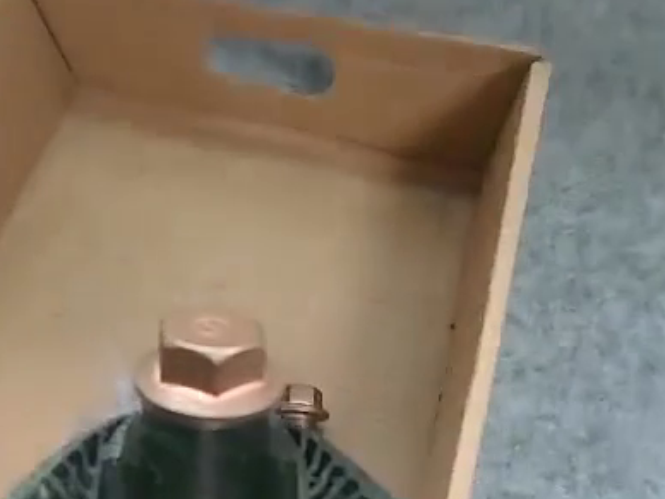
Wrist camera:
Along the viewing direction, how far away is pixel (77, 115)? I need it in centimetres. about 32.5 cm
How far is pixel (583, 415) from me, looking through this camera? I need it in centimetres. about 26.4 cm
What's the z-distance of pixel (489, 472) from the camera? I need it in centimetres. about 25.6 cm
how far away is pixel (521, 48) from the camera in this shot
I need it in centimetres. about 24.6 cm
Pixel (59, 383): less than 10 cm from camera? no
How far away from the viewer does pixel (328, 307) sit? I need it in centimetres. about 28.3 cm
Can you tell how far pixel (419, 412) is from the camera? I need it in centimetres. about 26.4 cm
